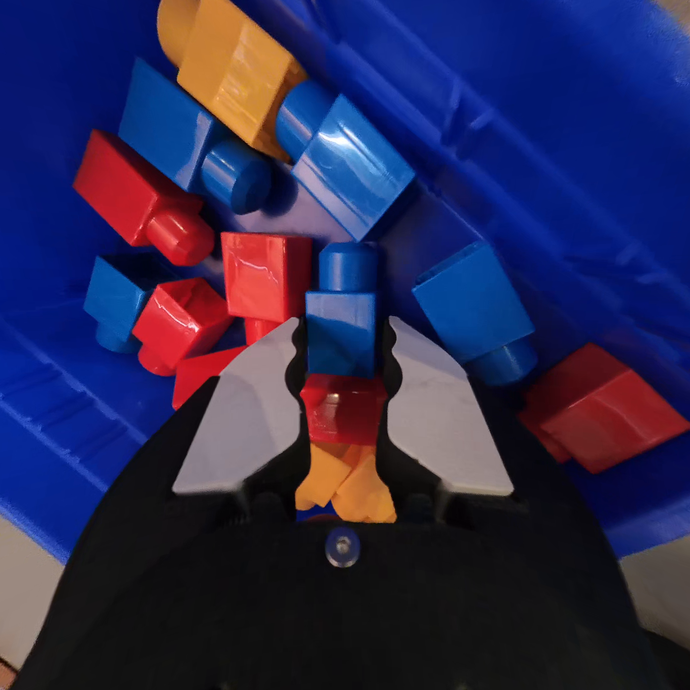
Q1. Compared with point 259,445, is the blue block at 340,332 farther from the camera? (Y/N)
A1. Y

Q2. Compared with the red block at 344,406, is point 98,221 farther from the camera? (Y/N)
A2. Y

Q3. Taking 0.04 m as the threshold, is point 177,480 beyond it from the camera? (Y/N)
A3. Y

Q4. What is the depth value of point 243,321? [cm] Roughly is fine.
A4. 18 cm

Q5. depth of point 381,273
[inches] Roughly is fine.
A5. 6 in

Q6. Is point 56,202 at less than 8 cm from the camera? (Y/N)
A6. N

